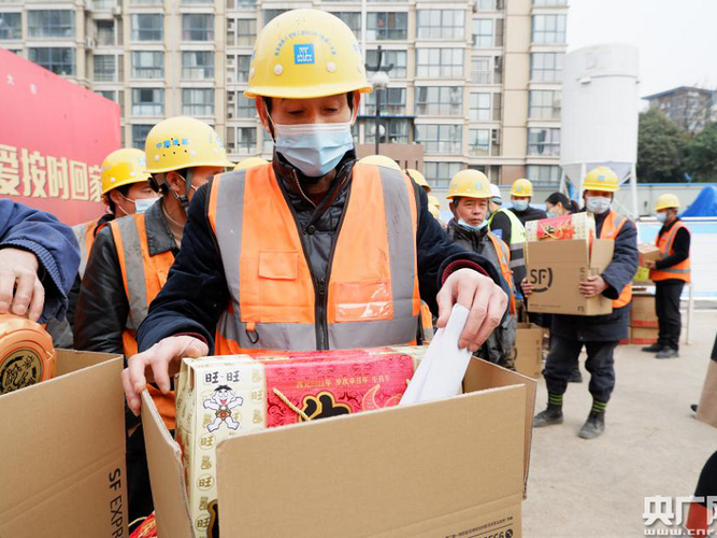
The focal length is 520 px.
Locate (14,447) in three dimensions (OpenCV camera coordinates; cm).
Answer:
(-55, 28, 81)

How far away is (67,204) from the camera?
649 cm

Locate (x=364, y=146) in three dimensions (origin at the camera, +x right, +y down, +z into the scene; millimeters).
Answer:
(228, -4485, 19176)

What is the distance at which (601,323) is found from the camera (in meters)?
4.48

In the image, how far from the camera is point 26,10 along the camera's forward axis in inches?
1381

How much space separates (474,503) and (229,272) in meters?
0.90

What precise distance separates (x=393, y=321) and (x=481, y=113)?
3892 centimetres

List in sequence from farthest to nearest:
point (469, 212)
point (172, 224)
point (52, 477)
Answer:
1. point (469, 212)
2. point (172, 224)
3. point (52, 477)

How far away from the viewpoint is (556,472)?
3930 millimetres

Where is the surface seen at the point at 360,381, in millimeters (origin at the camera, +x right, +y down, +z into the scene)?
(4, 229, 1062)

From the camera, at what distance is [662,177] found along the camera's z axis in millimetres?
39361

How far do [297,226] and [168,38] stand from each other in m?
40.5

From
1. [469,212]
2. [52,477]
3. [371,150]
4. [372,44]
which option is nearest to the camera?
[52,477]

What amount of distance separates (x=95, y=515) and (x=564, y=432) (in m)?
4.50

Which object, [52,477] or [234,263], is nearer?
[52,477]

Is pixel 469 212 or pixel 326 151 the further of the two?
pixel 469 212

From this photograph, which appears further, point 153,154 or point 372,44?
point 372,44

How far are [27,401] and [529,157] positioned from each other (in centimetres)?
3904

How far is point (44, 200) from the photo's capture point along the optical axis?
19.3 feet

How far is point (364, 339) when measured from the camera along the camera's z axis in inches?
56.4

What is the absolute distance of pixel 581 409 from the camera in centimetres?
525

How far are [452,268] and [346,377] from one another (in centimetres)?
49

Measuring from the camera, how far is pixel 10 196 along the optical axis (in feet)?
16.9
